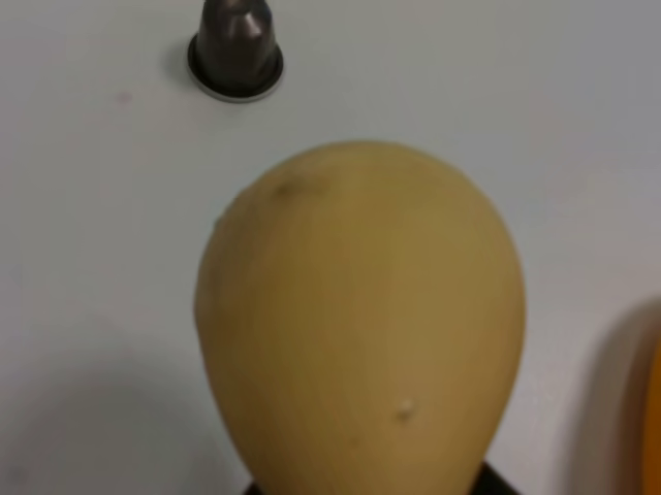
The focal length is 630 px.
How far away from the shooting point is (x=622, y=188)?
23.6cm

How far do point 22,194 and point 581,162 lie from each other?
0.196 meters

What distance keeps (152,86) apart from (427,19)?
0.113 m

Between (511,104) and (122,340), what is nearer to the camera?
(122,340)

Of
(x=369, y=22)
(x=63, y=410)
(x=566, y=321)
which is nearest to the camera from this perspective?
(x=63, y=410)

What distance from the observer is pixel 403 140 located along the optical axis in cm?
23.0

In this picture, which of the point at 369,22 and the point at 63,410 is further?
the point at 369,22

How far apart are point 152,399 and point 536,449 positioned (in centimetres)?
11.5

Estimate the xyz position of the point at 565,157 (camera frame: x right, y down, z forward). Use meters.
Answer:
(0.089, -0.033, 0.238)

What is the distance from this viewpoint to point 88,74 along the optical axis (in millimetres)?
222

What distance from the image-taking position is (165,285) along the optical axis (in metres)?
0.195

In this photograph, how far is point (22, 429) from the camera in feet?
0.567

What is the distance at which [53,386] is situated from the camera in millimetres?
179

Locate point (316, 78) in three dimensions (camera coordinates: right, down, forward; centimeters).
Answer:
(-0.5, -6.2, 23.6)

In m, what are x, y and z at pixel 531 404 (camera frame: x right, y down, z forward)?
(0.063, 0.050, 0.198)

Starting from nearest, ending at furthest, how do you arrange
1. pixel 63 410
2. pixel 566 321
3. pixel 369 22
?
1. pixel 63 410
2. pixel 566 321
3. pixel 369 22

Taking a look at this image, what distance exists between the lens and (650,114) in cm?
25.3

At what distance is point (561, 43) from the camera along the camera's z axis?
26.1 centimetres

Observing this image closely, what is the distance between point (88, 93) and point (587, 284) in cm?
18.4

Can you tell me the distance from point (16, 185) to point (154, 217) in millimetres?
44

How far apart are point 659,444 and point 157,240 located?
0.532 ft

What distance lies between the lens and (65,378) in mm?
180

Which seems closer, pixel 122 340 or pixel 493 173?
pixel 122 340
